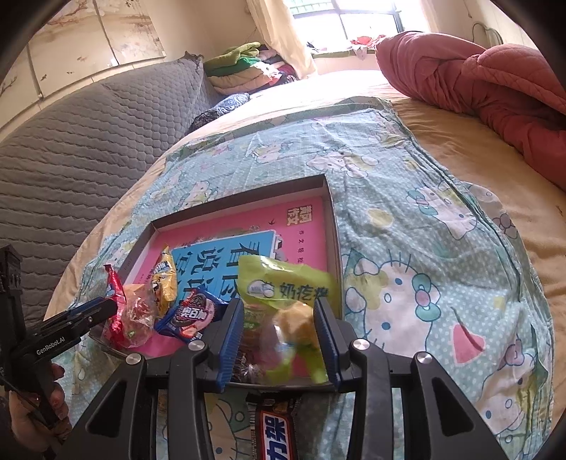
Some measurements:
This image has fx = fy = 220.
How far is the surface at (254, 366) from me, looking through this camera? (Unit: m) 0.126 m
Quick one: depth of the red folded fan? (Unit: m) not found
In this picture, how far from the camera is the green packet? (Unit: m) 0.139 m
